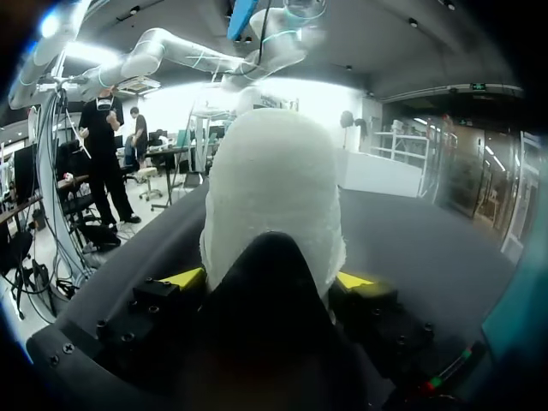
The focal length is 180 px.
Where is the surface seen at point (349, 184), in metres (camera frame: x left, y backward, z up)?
(-0.214, -0.437, 0.061)

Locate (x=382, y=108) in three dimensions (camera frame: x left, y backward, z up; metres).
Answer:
(-3.349, -3.922, 2.913)

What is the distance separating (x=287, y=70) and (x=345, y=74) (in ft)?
5.322

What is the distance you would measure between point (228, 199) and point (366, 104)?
5.543m

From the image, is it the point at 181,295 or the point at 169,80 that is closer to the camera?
the point at 181,295

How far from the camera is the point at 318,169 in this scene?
82mm

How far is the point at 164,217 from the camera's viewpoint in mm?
235

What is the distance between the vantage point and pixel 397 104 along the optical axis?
3.486 meters

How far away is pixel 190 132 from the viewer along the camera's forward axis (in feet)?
6.752

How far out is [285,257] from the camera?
7.2cm

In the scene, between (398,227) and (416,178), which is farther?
(416,178)

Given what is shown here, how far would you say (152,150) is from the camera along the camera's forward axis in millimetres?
1839

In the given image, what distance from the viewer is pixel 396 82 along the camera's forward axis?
2.708 m

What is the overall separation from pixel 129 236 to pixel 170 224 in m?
1.770

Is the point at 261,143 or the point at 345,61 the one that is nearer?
the point at 261,143

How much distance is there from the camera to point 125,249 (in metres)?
0.152

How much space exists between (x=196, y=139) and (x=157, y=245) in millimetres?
2313

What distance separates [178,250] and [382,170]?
0.498m

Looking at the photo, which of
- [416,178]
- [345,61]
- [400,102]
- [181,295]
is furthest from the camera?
[400,102]

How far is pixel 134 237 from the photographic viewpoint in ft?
0.583

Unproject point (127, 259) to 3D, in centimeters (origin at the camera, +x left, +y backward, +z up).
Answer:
(14.4, -13.8, -5.3)

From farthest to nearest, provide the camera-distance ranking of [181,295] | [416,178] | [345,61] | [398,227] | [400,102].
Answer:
[400,102] > [345,61] > [416,178] > [398,227] > [181,295]

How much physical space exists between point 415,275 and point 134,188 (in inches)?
158.33
